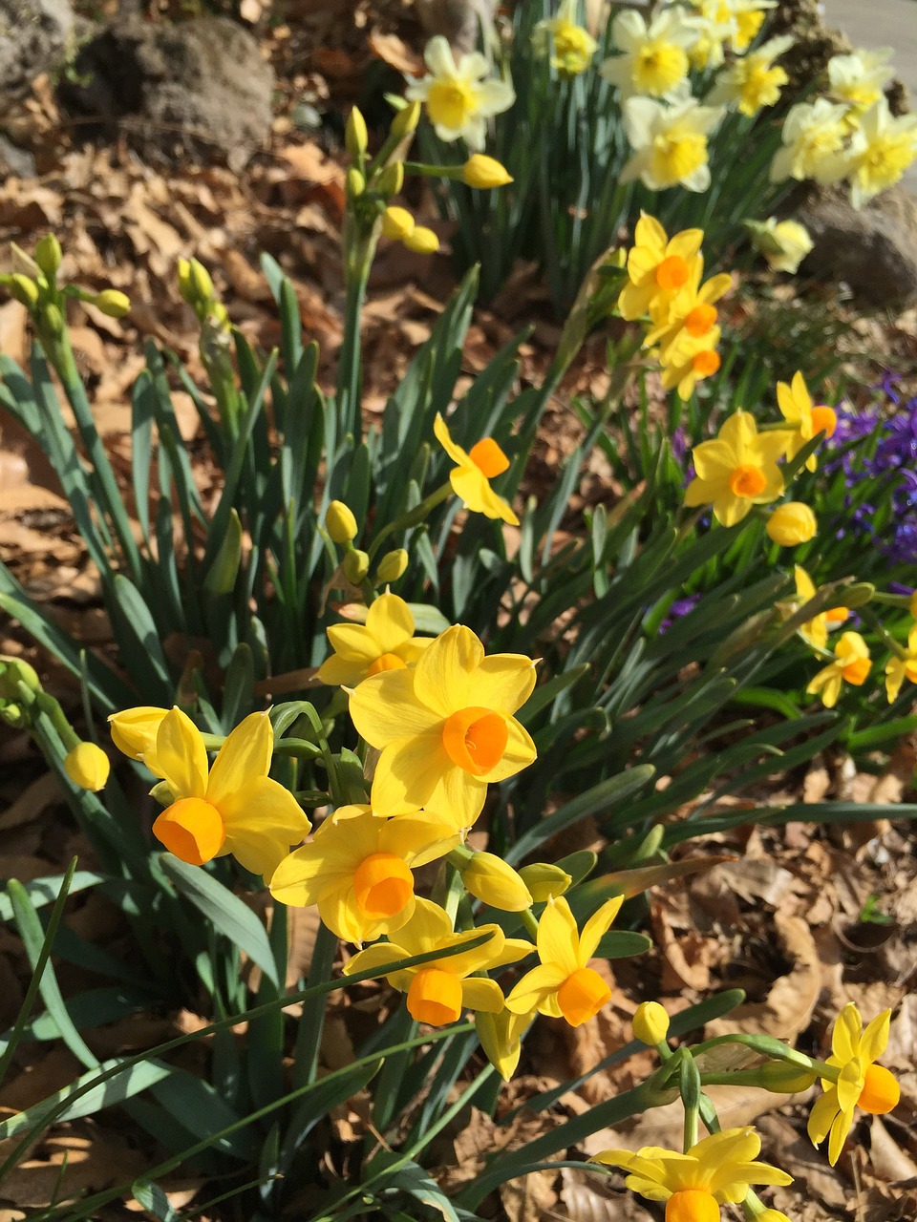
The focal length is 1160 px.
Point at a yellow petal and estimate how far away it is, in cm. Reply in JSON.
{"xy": [241, 758], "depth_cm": 26.9}
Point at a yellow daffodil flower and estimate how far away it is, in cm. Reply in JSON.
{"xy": [445, 727], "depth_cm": 27.3}
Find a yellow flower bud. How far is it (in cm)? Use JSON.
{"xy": [496, 884], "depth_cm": 28.5}
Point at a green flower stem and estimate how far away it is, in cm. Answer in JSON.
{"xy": [411, 517], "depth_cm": 41.9}
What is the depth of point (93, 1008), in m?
0.412
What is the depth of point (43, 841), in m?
0.503
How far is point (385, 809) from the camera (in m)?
0.262
